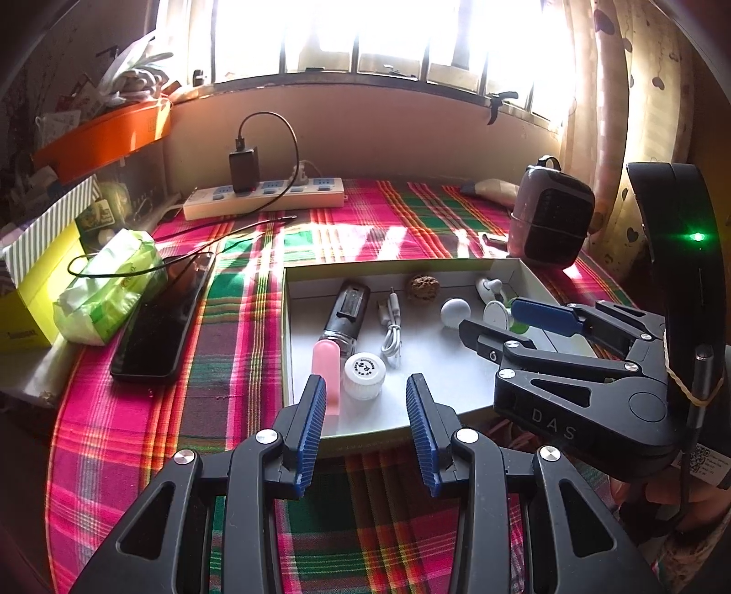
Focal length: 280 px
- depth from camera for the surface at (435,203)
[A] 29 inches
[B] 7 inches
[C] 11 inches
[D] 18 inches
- D
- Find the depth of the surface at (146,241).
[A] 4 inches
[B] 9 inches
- B
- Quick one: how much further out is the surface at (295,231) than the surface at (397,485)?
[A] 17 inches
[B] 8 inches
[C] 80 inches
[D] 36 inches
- B
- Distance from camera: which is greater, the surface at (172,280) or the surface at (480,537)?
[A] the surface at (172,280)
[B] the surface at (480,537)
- A
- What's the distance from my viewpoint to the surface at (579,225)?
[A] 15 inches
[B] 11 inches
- B
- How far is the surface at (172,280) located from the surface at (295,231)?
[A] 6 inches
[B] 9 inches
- A
